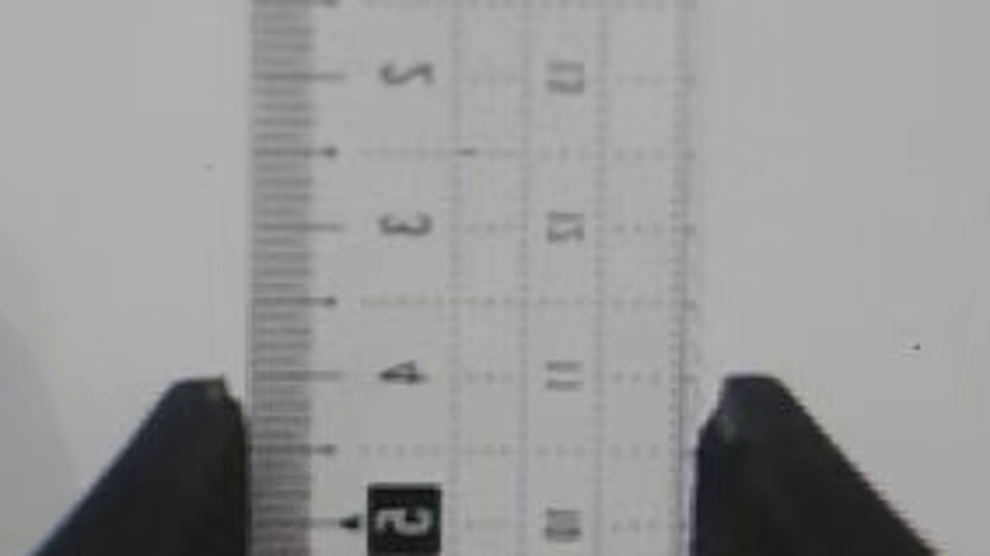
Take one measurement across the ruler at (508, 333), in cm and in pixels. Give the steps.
Physical span ≈ 3.2 cm
Endpoints: (249, 332), (690, 335)
Span in the image = √((690 − 249)² + (335 − 332)²) = 441 px
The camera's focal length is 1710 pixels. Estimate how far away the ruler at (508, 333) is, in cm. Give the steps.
Distance from the camera = focal length × physical span ÷ span in the image = 1710 × 3.2 ÷ 441 = 12.4 cm
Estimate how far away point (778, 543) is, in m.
0.093
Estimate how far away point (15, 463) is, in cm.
32.3
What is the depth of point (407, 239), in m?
0.122
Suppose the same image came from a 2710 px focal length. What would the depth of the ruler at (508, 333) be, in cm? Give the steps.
Distance from the camera = focal length × physical span ÷ span in the image = 2710 × 3.2 ÷ 441 = 19.7 cm
